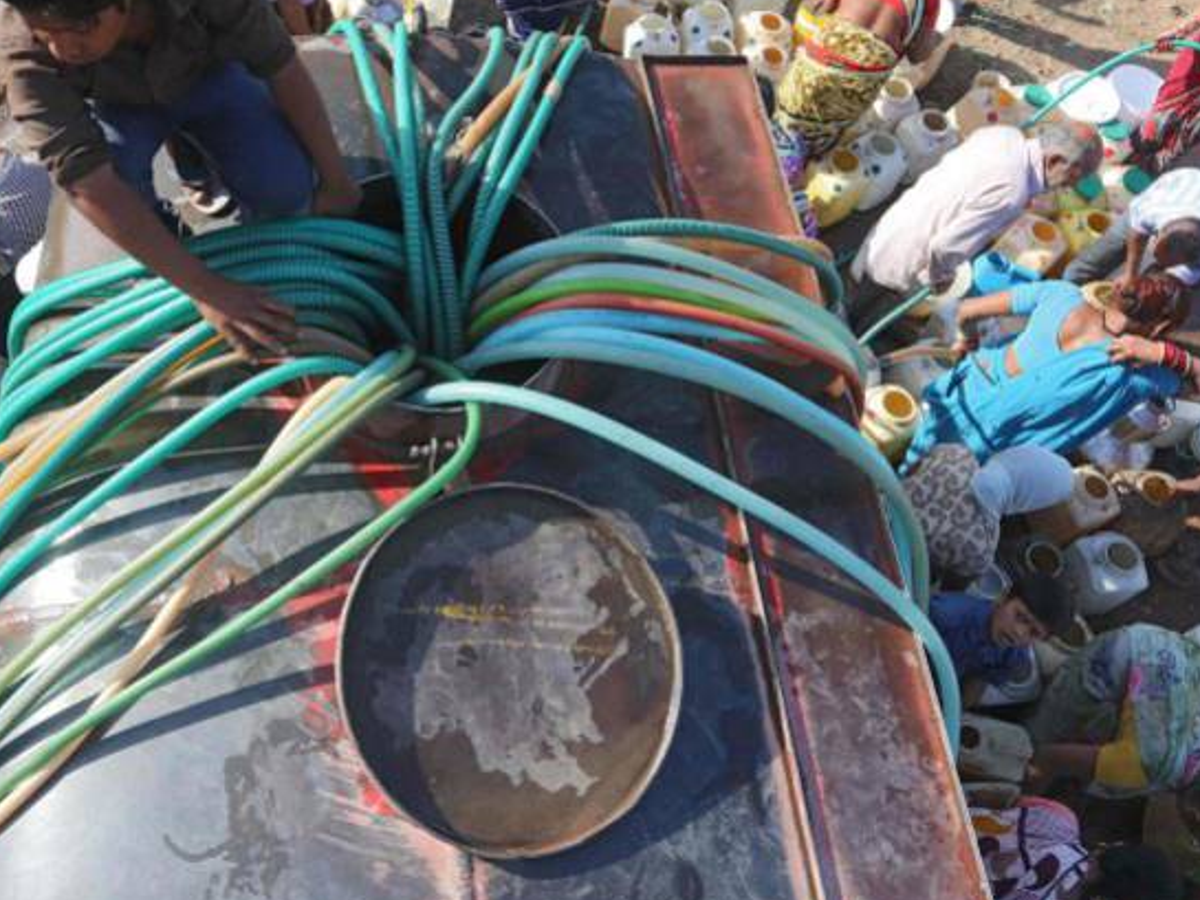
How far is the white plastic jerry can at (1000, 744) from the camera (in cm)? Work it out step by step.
Edges: (959, 751), (1034, 751)
True size ≈ 25.9 cm
Size in pixels = 1034 − 959 = 75 px
Focal length ≈ 960 px
Distance from the camera = focal length × true size ÷ size in pixels = 960 × 25.9 ÷ 75 = 331.5 cm
